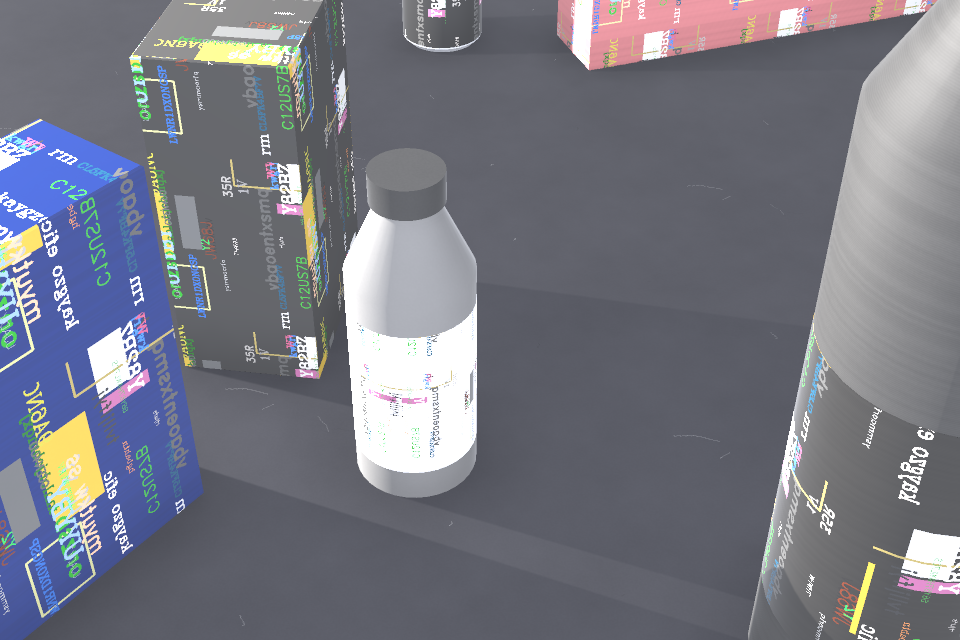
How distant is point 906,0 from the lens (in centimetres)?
91.4

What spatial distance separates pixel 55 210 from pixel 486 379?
0.794 ft

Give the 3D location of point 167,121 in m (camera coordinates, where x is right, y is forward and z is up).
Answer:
(-0.128, 0.540, 0.082)

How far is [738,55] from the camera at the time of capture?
2.869 ft

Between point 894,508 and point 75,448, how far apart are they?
0.944 feet

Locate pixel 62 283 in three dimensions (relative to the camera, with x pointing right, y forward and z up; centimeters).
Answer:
(-14.2, 44.7, 1.2)

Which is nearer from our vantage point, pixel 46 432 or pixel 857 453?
pixel 857 453

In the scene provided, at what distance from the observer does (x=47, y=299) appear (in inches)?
17.50

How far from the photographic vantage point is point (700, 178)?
75.6 centimetres

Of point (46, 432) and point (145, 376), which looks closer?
point (46, 432)

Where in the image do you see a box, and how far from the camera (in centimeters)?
(251,177), 55.1 centimeters

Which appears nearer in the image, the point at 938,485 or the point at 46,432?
the point at 938,485

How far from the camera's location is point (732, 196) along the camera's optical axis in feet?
2.433

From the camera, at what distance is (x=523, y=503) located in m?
0.557

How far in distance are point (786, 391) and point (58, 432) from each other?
1.071 ft

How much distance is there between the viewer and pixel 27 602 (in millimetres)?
494

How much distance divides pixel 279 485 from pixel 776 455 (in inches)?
8.58

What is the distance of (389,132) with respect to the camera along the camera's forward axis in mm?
795
